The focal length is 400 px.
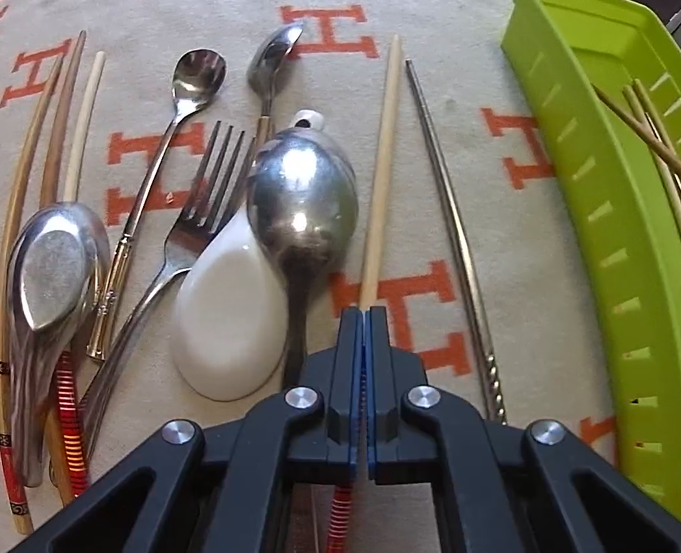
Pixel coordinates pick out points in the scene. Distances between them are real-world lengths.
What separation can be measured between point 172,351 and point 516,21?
0.221 m

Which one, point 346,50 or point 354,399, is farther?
point 346,50

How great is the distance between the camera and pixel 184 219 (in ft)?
0.473

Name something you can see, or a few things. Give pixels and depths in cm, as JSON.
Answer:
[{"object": "pale chopstick", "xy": [385, 165], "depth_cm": 15.8}, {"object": "fork", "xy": [195, 223], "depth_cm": 14.5}, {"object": "large metal spoon", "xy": [304, 197], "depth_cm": 13.4}, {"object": "metal chopstick", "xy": [455, 230], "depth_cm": 15.3}, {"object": "white ceramic spoon", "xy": [234, 321], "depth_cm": 12.4}, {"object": "orange-and-cream cloth", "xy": [442, 15], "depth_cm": 18.7}]

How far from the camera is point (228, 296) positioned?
0.124 metres

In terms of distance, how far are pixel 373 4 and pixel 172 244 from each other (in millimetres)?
165

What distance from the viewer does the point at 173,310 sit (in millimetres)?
128

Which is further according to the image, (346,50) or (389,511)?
(346,50)

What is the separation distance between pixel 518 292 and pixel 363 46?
138 millimetres

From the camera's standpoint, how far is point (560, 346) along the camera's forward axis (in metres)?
0.145

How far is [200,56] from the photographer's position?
0.152 meters

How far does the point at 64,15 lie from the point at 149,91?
0.114 metres

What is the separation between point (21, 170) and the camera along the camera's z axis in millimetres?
141

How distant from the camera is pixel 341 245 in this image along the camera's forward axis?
0.135 metres

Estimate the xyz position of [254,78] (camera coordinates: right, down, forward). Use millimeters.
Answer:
(-40, -87, 160)

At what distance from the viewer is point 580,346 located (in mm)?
145

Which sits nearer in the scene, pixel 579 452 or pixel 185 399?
pixel 579 452

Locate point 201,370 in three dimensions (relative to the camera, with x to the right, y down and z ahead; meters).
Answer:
(-0.046, 0.032, 0.124)
